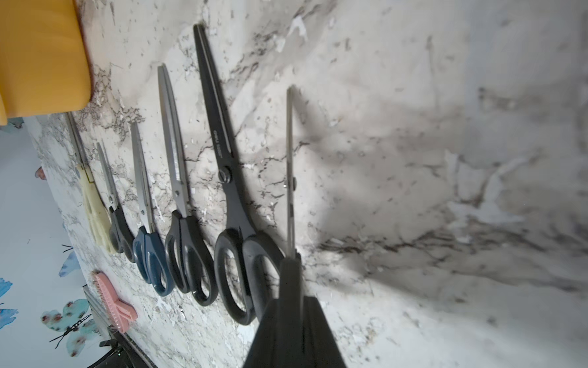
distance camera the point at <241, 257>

5.4 in

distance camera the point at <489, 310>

3.1 in

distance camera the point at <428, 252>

3.3 in

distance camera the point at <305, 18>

3.4 in

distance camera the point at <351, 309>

4.4 in

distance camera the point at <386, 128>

3.2 in

